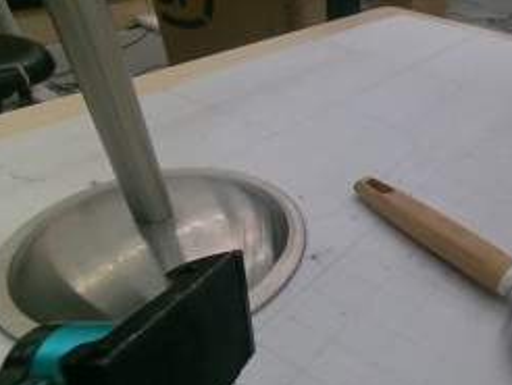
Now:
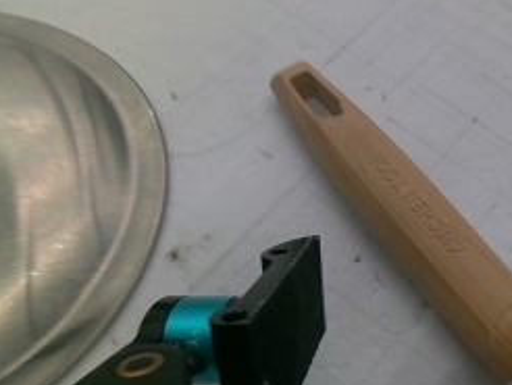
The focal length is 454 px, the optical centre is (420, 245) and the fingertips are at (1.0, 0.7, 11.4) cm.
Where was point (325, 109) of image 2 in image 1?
[384, 193]
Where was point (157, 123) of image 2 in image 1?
[295, 206]
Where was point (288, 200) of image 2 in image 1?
[368, 234]
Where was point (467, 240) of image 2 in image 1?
[466, 230]
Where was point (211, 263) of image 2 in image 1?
[333, 259]
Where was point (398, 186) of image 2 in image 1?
[429, 214]
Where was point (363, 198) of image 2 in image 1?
[411, 222]
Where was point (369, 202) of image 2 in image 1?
[414, 223]
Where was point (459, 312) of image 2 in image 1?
[467, 258]
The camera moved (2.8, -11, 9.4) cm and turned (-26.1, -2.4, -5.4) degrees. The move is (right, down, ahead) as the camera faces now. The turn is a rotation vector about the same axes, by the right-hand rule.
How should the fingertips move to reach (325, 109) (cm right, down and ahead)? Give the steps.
Same point in image 1: (384, 193)
Lens distortion: small
Corrected for the turn = (384, 193) rotated by (26.1, 2.4, 5.4) degrees = (416, -48)
Parallax in y = -48 - 109 = -157 px
Pixels from centre = -48 - 245 = -293 px
Depth = (focal length * move down - pixels from centre * move ahead) / parallax = (454 * (-11) - (-293) * 9.4) / (-157) = (-4994 - (-2754.2)) / (-157) = -2239.8 / (-157) = 14.3 cm
Right of the camera = (x - centre x) * depth / focal length = (325 - 420) * 14.3 / 454 = -3.0 cm
Down from the camera = (y - centre y) * depth / focal length = (109 - 245) * 14.3 / 454 = -4.3 cm
Offset = (right, down, depth) - fingertips = (-3.0, -4.3, 14.3) - (1.0, 0.7, 11.4) = (-4.0, -5.0, 2.9) cm
Would closing now pinch that exact spot? no
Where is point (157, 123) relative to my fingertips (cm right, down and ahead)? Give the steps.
Same point in image 1: (295, 206)
Lens distortion: small
Corrected for the turn = (295, 206) rotated by (26.1, 2.4, 5.4) degrees = (312, -39)
Parallax in y = -39 - 123 = -162 px
Pixels from centre = -39 - 245 = -284 px
Depth = (focal length * move down - pixels from centre * move ahead) / parallax = (454 * (-11) - (-284) * 9.4) / (-162) = (-4994 - (-2669.6)) / (-162) = -2324.4 / (-162) = 14.3 cm
Right of the camera = (x - centre x) * depth / focal length = (157 - 420) * 14.3 / 454 = -8.3 cm
Down from the camera = (y - centre y) * depth / focal length = (123 - 245) * 14.3 / 454 = -3.8 cm
Offset = (right, down, depth) - fingertips = (-8.3, -3.8, 14.3) - (1.0, 0.7, 11.4) = (-9.3, -4.5, 2.9) cm
Would closing now pinch that exact spot? no
